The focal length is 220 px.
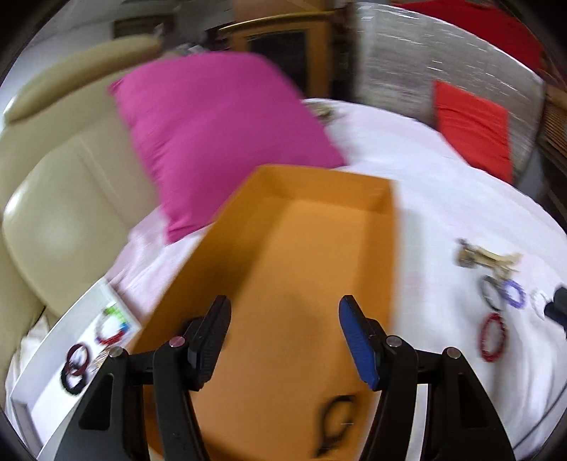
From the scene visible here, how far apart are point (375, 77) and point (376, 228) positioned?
0.894 m

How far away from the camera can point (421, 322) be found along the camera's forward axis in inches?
7.37

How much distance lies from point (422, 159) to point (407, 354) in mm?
559

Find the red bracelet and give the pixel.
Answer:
(492,337)

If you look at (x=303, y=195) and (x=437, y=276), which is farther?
(x=303, y=195)

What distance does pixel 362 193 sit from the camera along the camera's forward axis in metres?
0.294

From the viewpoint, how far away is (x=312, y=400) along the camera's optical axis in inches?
6.06

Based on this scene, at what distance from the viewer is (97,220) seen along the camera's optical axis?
10.34 inches

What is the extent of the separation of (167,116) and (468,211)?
55.5cm

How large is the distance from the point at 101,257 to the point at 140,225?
92 millimetres

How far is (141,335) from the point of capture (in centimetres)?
15.2

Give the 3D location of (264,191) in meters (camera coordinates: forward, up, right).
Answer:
(0.343, 0.084, -0.029)

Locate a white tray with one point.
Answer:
(38, 369)

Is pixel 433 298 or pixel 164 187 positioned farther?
pixel 164 187

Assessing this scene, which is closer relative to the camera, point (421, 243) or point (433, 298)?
point (433, 298)

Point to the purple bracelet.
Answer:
(512, 293)

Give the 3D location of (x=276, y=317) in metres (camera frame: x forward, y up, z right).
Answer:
(0.212, -0.075, -0.007)

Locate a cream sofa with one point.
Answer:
[53, 198]

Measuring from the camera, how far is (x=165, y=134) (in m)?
0.260

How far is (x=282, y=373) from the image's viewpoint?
17.3 centimetres

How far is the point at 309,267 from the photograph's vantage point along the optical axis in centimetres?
24.9

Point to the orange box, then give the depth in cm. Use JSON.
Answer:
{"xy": [386, 248], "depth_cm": 20.7}

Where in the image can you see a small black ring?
(335, 422)
